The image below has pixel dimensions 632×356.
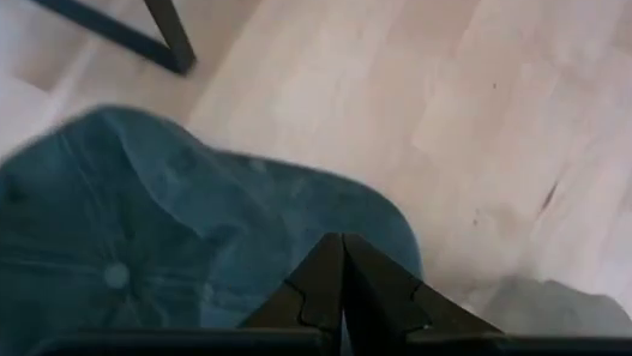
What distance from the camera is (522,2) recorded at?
0.966ft

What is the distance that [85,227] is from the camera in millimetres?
216

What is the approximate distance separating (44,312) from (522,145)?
311 mm

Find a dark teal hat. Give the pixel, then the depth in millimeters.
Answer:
(145, 263), 213 millimeters

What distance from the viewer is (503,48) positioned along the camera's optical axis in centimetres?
28.6

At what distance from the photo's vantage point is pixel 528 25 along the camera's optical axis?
291 millimetres

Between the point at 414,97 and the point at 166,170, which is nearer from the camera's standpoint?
the point at 166,170

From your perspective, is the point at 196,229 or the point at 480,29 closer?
the point at 196,229

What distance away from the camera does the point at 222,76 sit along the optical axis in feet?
0.87

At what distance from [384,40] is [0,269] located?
0.28m

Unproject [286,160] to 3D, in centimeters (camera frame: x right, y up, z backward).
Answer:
(-2.0, 1.2, -25.7)

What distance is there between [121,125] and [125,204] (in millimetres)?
45

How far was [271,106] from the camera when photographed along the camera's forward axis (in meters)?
0.27

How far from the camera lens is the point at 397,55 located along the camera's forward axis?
0.915 ft

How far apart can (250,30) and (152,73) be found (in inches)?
2.94

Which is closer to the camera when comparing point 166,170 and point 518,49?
point 166,170

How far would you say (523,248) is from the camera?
0.844ft

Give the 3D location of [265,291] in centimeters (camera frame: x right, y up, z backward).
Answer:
(-2.5, -5.5, -18.6)
